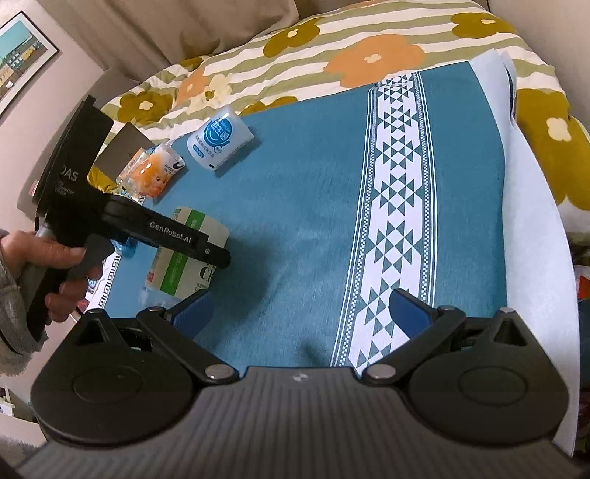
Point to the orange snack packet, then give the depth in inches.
[154, 174], 15.1 in
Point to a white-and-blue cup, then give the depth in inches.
[218, 142], 12.7 in
